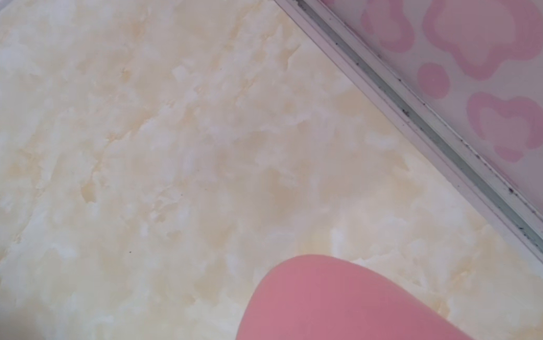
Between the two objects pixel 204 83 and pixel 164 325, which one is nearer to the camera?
pixel 164 325

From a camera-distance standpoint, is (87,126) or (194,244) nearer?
(194,244)

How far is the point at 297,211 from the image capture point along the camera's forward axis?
29.0 cm

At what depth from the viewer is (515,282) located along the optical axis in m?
0.27

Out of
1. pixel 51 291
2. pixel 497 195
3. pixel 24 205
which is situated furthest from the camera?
pixel 497 195

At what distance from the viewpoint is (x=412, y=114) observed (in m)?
0.37

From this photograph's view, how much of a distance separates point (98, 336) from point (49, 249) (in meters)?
0.09

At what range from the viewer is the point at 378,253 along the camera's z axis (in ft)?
0.91

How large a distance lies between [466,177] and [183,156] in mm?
255

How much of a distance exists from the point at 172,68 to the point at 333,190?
0.612ft

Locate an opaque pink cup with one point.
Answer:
(378, 325)

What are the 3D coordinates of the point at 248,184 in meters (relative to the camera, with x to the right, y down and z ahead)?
(-0.022, 0.013, 0.299)

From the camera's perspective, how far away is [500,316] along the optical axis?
10.24 inches

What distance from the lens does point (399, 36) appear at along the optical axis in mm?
353

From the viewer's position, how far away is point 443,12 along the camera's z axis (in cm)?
30.0

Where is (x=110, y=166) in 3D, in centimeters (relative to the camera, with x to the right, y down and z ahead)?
(-15.1, -0.3, 31.1)

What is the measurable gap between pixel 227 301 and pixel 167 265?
58 mm

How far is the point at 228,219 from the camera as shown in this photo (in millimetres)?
291
